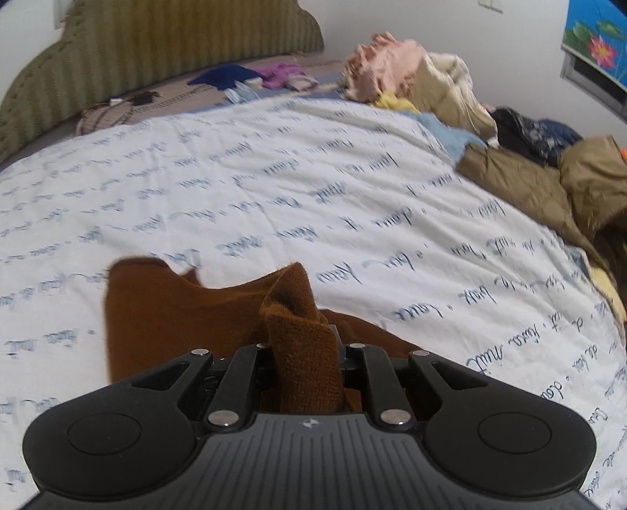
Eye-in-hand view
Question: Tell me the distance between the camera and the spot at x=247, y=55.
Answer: 128.8 centimetres.

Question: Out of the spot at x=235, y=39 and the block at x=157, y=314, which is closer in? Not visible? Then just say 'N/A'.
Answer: N/A

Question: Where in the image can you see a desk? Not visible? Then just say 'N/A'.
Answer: N/A

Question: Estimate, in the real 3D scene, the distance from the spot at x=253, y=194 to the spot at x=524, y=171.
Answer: 41.9 centimetres.

